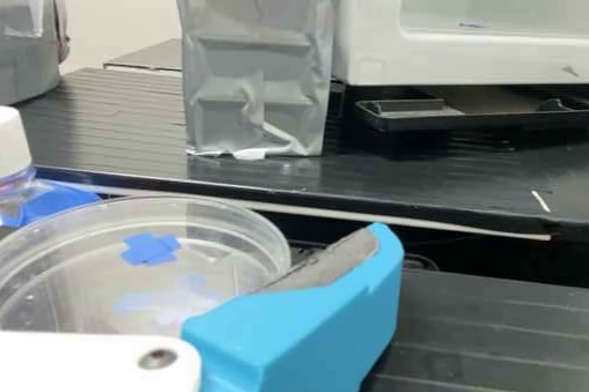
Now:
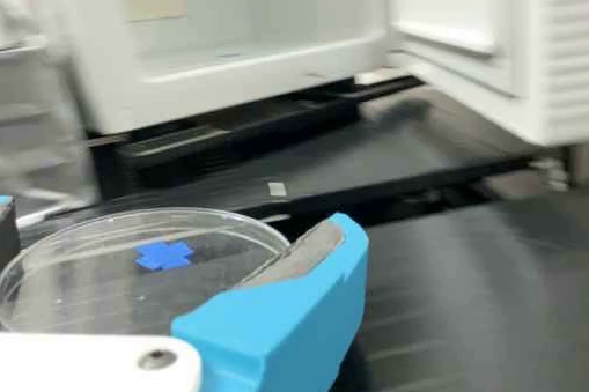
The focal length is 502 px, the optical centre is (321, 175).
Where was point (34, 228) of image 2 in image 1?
[262, 164]
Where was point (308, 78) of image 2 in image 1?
[563, 73]
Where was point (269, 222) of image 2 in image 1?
[526, 238]
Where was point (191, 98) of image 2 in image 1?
[438, 66]
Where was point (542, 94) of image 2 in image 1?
out of view
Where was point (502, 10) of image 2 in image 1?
out of view
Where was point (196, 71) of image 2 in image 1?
[453, 36]
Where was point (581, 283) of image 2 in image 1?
out of view
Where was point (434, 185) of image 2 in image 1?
out of view
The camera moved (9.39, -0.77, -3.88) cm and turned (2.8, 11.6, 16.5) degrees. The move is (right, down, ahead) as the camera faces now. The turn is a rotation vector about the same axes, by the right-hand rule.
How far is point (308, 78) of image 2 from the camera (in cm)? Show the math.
Same point in image 1: (563, 73)
Lens distortion: small
With the camera's turn undone = (563, 73) rotated by (-2.8, -11.6, -16.5) degrees = (415, 58)
Shift in x = 415 - 308 = 107 px
Pixels from centre = 415 - 321 = 94 px
Depth = (focal length * move right - pixels from centre * move ahead) / shift = (502 * 9.39 - 94 * (-3.88)) / 107 = (4713.78 - (-364.72)) / 107 = 5078.5 / 107 = 47.5 cm
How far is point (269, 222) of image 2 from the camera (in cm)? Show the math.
Same point in image 1: (526, 238)
Lens distortion: small
With the camera's turn undone = (526, 238) rotated by (-2.8, -11.6, -16.5) degrees = (429, 215)
Shift in x = 429 - 269 = 160 px
Pixels from centre = 429 - 321 = 108 px
Depth = (focal length * move right - pixels from centre * move ahead) / shift = (502 * 9.39 - 108 * (-3.88)) / 160 = (4713.78 - (-419.04)) / 160 = 5132.82 / 160 = 32.1 cm
